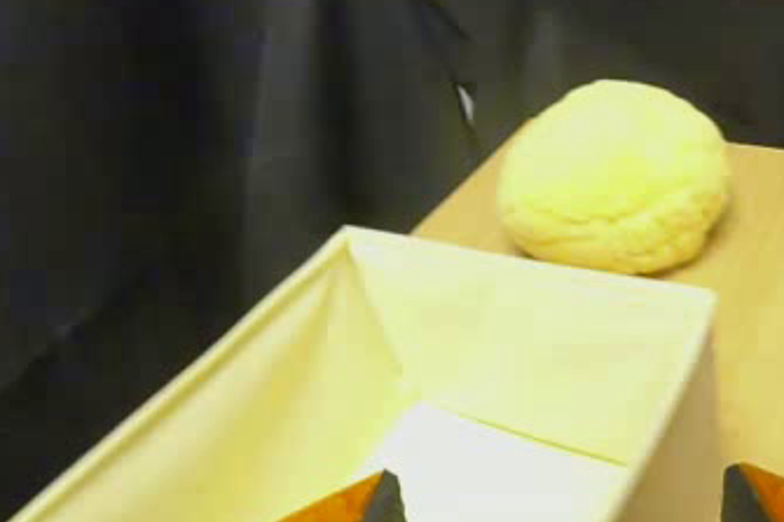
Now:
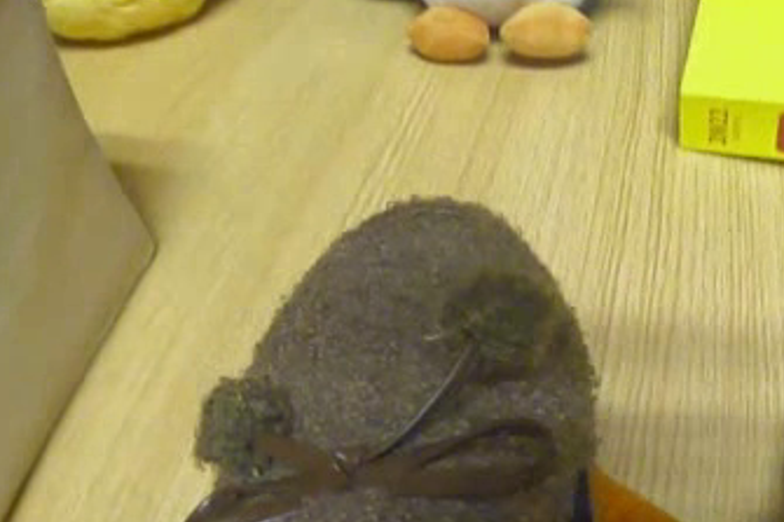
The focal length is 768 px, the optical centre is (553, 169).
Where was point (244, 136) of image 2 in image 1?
[781, 391]
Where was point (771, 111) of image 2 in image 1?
out of view
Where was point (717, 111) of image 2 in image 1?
out of view
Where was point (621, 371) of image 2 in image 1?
out of view
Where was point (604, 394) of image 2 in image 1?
out of view
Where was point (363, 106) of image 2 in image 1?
out of view
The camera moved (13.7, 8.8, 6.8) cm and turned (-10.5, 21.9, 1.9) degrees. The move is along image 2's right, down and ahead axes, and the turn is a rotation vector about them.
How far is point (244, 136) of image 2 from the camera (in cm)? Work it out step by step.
In image 1: (781, 391)
Lens distortion: too large to triangulate
Depth ≈ 40.0 cm
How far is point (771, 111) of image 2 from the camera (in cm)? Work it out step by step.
In image 1: out of view, so can't triangulate
Depth ≈ 36.4 cm
